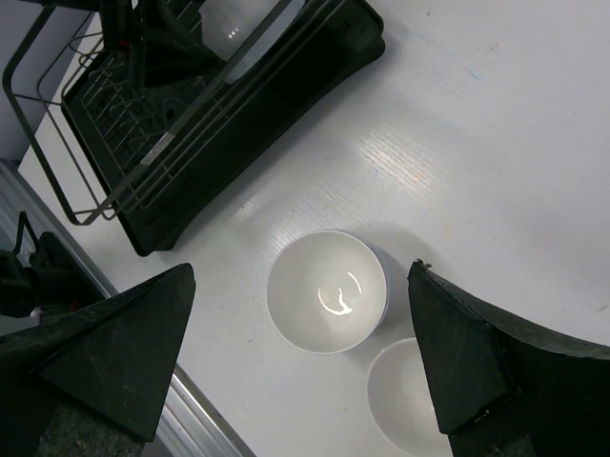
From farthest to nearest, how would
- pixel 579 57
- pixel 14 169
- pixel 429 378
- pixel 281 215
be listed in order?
pixel 14 169, pixel 281 215, pixel 579 57, pixel 429 378

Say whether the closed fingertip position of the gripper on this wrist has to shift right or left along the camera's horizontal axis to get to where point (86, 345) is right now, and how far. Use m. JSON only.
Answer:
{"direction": "left", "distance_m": 0.043}

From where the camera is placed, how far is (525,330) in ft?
0.27

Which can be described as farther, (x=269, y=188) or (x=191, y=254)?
(x=191, y=254)

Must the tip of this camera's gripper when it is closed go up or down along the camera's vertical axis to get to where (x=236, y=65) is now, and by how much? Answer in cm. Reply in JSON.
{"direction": "up", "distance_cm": 16.6}

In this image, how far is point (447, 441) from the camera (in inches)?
4.16

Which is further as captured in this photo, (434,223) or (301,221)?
(301,221)

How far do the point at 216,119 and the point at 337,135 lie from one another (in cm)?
14.6

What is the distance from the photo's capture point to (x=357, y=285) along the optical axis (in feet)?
1.39

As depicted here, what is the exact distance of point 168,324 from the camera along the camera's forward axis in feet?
0.41

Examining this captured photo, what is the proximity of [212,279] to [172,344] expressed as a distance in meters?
0.40

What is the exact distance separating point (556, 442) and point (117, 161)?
1.843 ft

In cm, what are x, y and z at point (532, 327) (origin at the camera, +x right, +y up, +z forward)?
(5.0, -2.3, 8.5)

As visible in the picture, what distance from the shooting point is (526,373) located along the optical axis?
0.07m

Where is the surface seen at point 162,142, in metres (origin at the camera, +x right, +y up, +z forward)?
(-0.147, 0.083, 0.367)

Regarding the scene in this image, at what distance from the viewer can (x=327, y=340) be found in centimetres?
38.1

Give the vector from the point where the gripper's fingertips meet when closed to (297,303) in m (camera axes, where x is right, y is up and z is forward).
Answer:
(-0.011, -0.066, 0.264)

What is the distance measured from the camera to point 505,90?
0.38 metres

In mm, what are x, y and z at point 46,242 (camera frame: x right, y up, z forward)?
(-452, -27, 631)

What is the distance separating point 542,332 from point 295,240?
305mm

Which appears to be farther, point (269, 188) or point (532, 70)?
point (269, 188)

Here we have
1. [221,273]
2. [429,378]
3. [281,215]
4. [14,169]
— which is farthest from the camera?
[14,169]

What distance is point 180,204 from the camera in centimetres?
48.6

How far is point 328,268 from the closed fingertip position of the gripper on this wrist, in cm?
28.0

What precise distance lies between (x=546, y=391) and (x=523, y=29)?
43.0 cm

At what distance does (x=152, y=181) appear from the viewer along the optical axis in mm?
487

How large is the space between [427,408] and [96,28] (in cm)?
75.1
